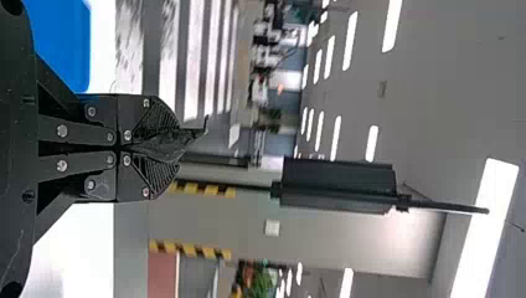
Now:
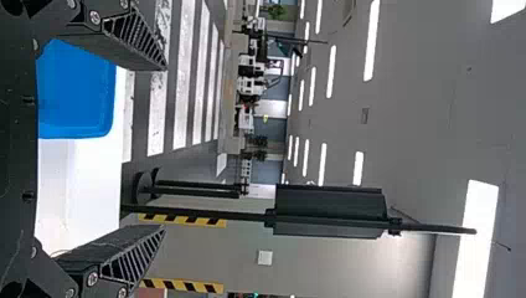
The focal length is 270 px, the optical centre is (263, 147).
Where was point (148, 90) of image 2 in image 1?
[157, 60]
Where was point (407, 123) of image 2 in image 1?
[426, 97]
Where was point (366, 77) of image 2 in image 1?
[386, 48]
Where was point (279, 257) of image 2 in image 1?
[286, 228]
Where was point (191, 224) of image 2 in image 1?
[201, 193]
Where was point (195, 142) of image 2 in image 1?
[207, 112]
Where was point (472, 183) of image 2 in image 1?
[490, 162]
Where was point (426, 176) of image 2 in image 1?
[441, 154]
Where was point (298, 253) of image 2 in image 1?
[305, 225]
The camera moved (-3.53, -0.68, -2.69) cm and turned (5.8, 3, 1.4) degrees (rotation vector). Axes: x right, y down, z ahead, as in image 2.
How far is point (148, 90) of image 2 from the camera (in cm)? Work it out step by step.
In image 1: (157, 60)
Lens distortion: small
Without the rotation = (157, 60) rotated by (-5.8, -3, -1.4) degrees = (142, 90)
Parallax in x = 142 - 148 = -6 px, too small to triangulate
Depth by eye: about 228.6 cm
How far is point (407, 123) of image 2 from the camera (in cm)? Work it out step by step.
In image 1: (426, 97)
Lens distortion: small
Without the rotation = (426, 97) rotated by (-5.8, -3, -1.4) degrees = (404, 122)
Parallax in x = 404 - 407 = -3 px, too small to triangulate
Depth by eye: about 296.7 cm
